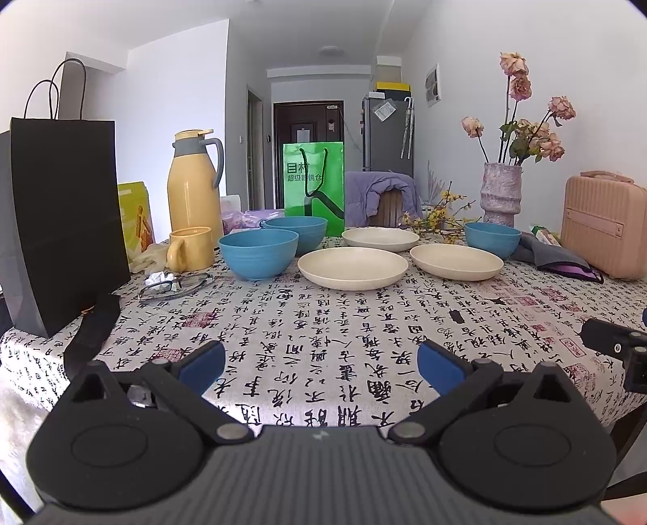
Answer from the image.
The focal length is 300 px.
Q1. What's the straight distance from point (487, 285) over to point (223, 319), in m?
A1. About 0.448 m.

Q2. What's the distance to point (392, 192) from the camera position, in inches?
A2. Close to 57.3 in.

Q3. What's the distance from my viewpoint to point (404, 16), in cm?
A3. That's 214.8 cm.

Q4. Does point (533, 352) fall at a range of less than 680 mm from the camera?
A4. yes

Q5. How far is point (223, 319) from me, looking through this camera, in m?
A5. I'd estimate 0.396 m.

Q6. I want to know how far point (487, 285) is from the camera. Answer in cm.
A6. Estimated at 49.1 cm.

